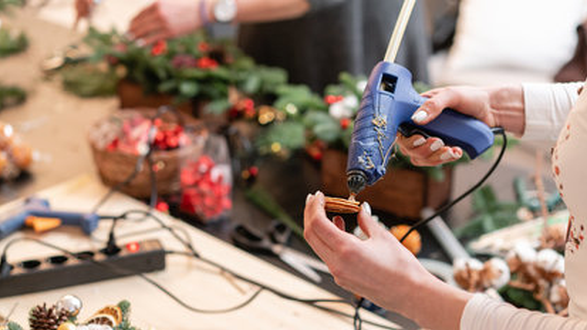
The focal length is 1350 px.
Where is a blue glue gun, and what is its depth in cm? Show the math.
Pixel: (397, 115)
Edge pixels: (353, 132), (483, 123)
Apparent size = √((483 − 353)² + (132 − 123)²) = 130 px
Real size ≈ 14.6 cm
Distance from the camera = focal length × real size ÷ apparent size = 1350 × 14.6 ÷ 130 = 151.6 cm
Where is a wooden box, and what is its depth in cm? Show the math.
Pixel: (388, 188)
Edge pixels: (323, 174), (448, 198)
Apparent size = √((448 − 323)² + (198 − 174)²) = 127 px
Real size ≈ 19.2 cm
Distance from the camera = focal length × real size ÷ apparent size = 1350 × 19.2 ÷ 127 = 204.1 cm
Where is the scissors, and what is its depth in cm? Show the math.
Pixel: (277, 248)
Edge pixels: (235, 226), (329, 272)
Apparent size = √((329 − 235)² + (272 − 226)²) = 105 px
Real size ≈ 15.1 cm
Distance from the camera = focal length × real size ÷ apparent size = 1350 × 15.1 ÷ 105 = 194.1 cm
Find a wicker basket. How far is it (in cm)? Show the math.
Pixel: (161, 160)
Edge pixels: (94, 160), (202, 150)
Apparent size = √((202 − 94)² + (160 − 150)²) = 108 px
Real size ≈ 16.6 cm
Distance from the camera = focal length × real size ÷ apparent size = 1350 × 16.6 ÷ 108 = 207.5 cm
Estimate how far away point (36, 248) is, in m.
1.929
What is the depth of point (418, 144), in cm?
154.9
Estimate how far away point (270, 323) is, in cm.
179.7
